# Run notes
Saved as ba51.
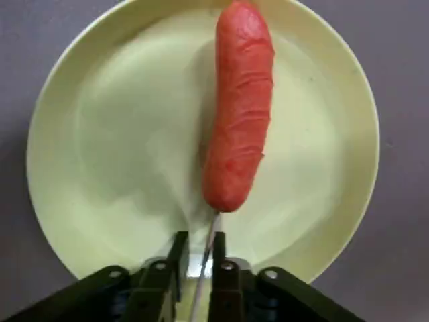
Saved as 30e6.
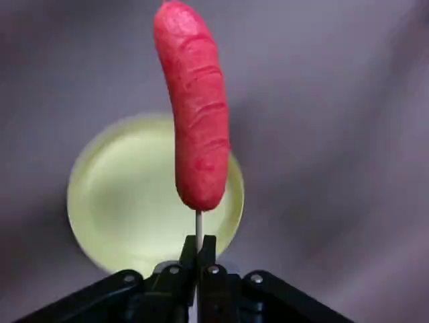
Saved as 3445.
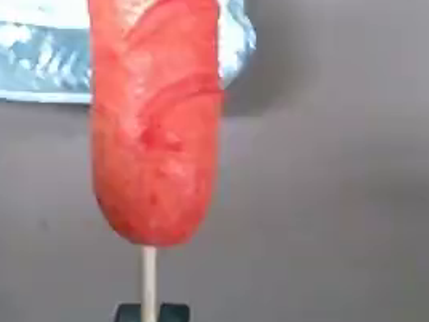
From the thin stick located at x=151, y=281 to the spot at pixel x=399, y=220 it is 0.180 m.
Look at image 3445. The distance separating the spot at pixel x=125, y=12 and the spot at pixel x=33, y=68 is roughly 0.149 m.
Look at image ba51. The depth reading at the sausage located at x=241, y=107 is 0.114 m.
